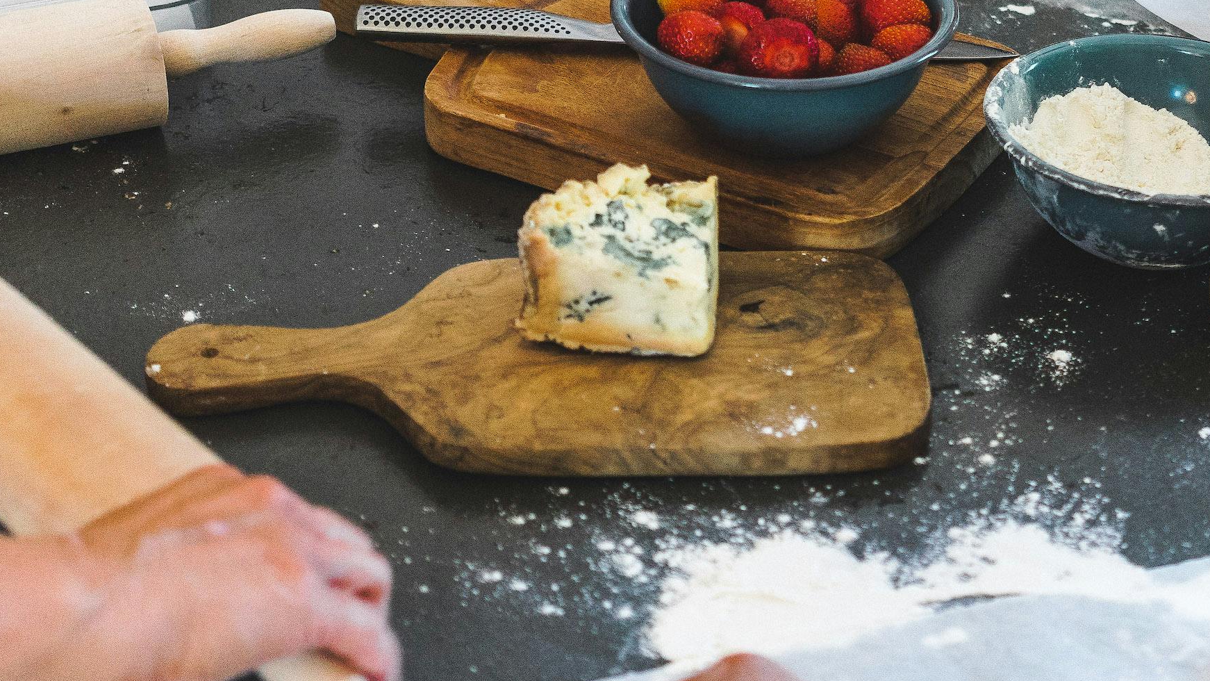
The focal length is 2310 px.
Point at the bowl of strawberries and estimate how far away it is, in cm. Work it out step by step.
Pixel: (783, 35)
Edges: (613, 25), (954, 32)
Size in pixels = √((954 - 613)² + (32 - 25)²) = 341 px
Real size ≈ 14.7 cm
Depth = focal length × real size / size in pixels = 2310 × 14.7 / 341 = 99.6 cm
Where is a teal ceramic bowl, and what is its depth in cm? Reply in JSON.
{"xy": [1204, 100], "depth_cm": 105.2}
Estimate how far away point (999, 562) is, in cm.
84.6
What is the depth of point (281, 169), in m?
1.01
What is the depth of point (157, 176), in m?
1.00
